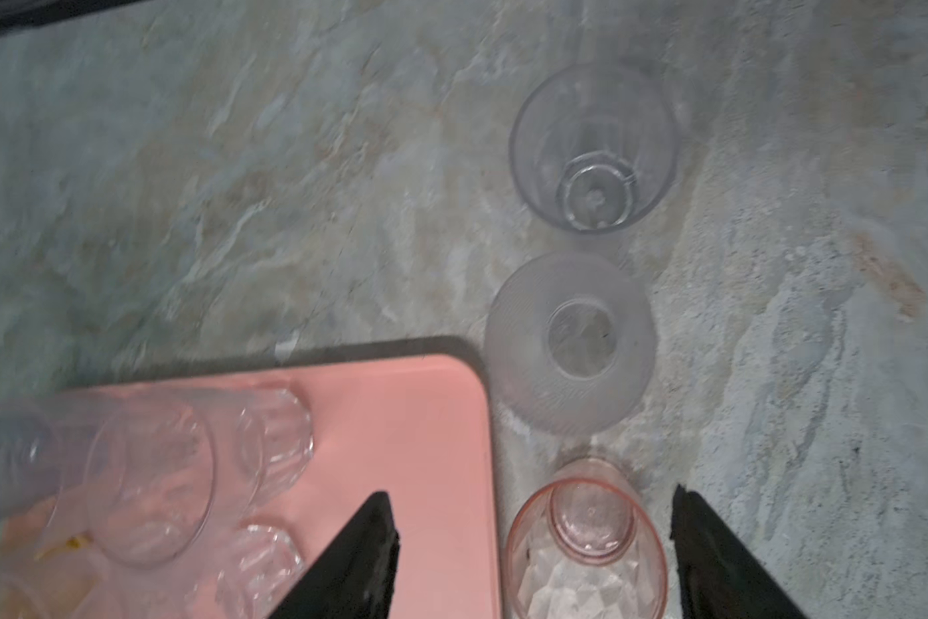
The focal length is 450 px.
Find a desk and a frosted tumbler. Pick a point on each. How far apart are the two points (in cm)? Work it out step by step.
Desk: pixel (841, 281), depth: about 28.2 cm
Frosted tumbler: pixel (567, 343), depth: about 30.2 cm
Gap in the image plane: about 17.5 cm
Depth gap = 30.2 - 28.2 = 2.0 cm
Distance = sqrt(gap in the image plane^2 + depth gap^2) = sqrt(17.5^2 + 2.0^2) = 17.6 cm
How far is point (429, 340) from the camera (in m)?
0.32
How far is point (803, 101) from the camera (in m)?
0.30
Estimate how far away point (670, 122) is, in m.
0.32
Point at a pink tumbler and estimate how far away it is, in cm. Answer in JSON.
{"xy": [585, 564], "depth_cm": 21.6}
